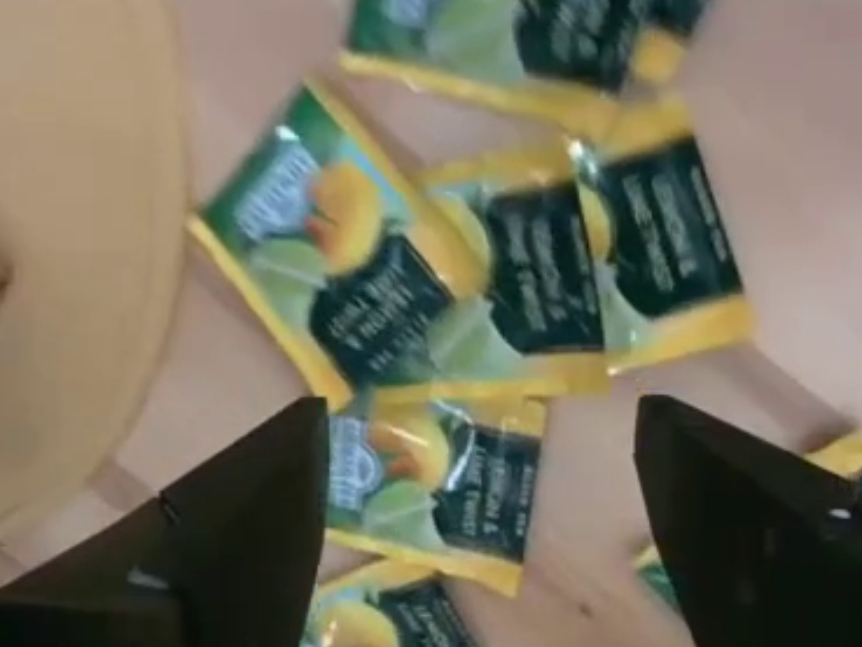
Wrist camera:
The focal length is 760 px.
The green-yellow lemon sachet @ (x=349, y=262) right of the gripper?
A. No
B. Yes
A. No
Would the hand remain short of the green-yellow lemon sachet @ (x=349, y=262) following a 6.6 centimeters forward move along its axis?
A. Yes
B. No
A. Yes
